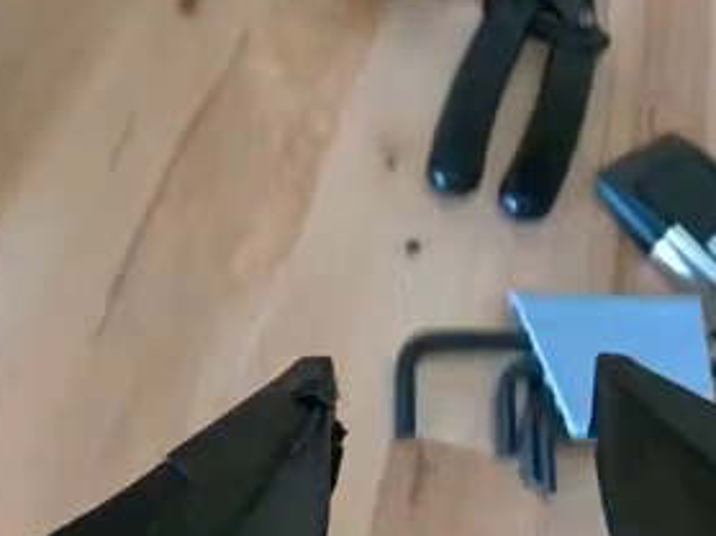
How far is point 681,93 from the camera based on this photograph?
0.315m

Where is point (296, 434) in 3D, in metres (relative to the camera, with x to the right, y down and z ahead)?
(-0.006, 0.016, 0.082)

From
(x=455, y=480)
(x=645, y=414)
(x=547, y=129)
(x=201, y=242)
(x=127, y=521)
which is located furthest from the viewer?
(x=547, y=129)

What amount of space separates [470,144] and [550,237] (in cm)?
4.1

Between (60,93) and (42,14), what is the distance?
3.9cm

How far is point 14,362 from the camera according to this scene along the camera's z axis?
0.232m

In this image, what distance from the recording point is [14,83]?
28.3 centimetres

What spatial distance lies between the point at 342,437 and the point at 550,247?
9.5 centimetres

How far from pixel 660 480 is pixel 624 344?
0.519 ft

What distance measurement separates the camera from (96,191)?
26.4 cm

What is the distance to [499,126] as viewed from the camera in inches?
11.55

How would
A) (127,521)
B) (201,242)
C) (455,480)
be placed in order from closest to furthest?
(127,521), (455,480), (201,242)

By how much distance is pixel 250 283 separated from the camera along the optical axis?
0.252 m

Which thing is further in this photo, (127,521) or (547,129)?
(547,129)

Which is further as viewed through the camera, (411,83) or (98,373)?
(411,83)

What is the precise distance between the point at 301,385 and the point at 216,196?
0.594 feet

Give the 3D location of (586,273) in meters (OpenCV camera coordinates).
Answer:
(0.074, 0.002, 0.267)

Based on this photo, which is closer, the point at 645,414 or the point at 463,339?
the point at 645,414

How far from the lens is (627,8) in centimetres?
33.8

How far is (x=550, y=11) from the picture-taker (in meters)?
0.320

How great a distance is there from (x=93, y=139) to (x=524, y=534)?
0.593 ft

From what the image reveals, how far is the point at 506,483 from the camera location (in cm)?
22.8

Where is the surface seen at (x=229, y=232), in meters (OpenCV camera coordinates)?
(-0.040, -0.011, 0.261)
